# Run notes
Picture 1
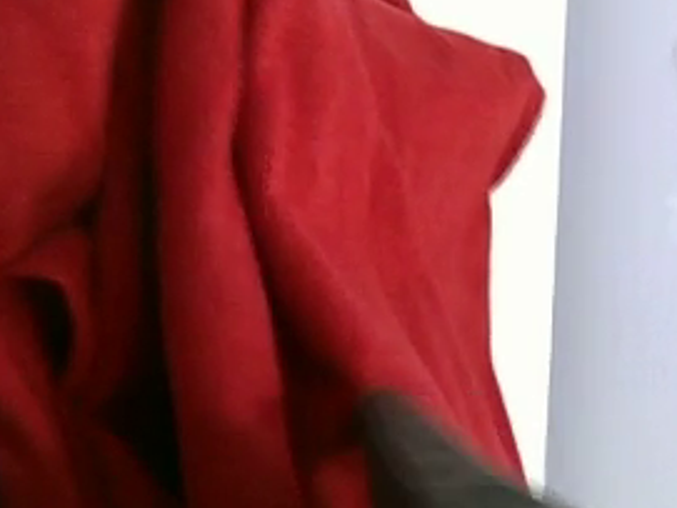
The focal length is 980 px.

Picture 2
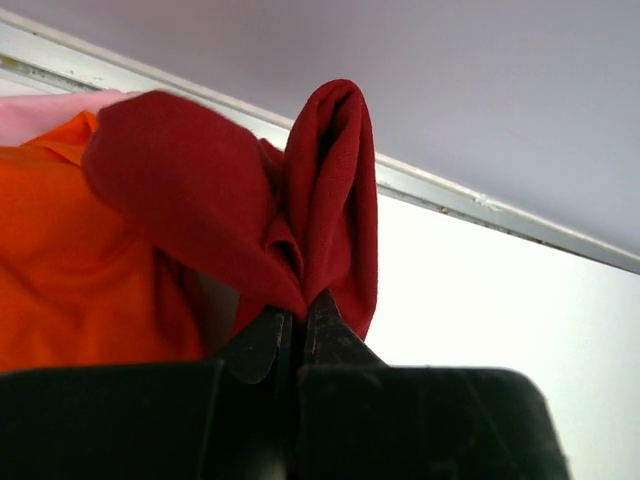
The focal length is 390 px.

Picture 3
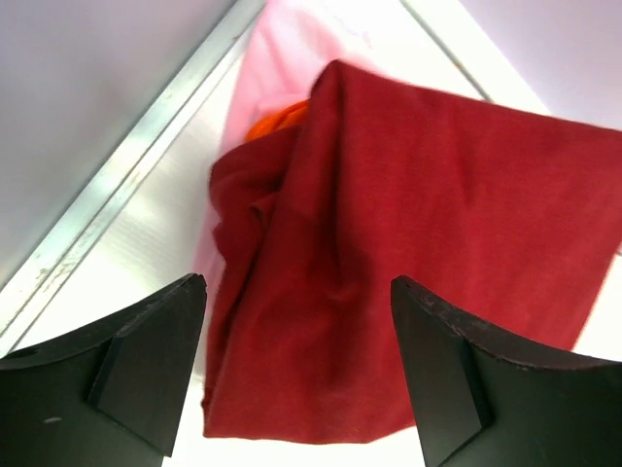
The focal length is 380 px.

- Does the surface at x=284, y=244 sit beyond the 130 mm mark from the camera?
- yes
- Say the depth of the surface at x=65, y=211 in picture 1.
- 119 mm
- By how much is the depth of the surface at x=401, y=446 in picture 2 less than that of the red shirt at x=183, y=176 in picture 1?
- 93 mm
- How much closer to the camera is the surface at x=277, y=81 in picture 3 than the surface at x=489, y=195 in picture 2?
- 249 mm
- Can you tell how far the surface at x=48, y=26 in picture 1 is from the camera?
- 112 mm
